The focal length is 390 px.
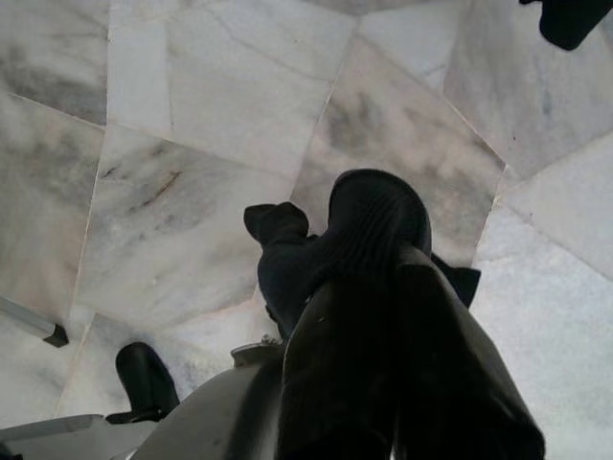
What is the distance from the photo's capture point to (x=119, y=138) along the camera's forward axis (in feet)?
2.192

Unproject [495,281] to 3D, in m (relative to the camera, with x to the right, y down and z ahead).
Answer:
(0.301, 0.089, 0.620)

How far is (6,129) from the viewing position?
0.685 meters

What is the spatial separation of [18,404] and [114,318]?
0.203 m

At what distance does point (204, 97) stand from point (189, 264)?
0.941 ft

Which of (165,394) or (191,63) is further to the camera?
(191,63)

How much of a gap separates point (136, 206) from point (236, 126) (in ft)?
0.707

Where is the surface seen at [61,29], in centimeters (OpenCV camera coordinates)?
(-44.4, -35.4, 70.0)

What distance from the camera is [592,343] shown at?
607 mm

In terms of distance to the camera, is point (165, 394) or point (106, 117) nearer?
point (165, 394)

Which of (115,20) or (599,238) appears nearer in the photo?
(599,238)

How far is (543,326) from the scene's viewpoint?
24.08 inches

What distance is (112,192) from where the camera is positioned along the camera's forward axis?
0.658 metres

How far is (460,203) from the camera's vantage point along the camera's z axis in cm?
63.2

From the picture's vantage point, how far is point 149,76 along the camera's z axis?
2.222 feet

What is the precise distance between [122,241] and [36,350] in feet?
0.733

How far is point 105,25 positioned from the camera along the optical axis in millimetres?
694
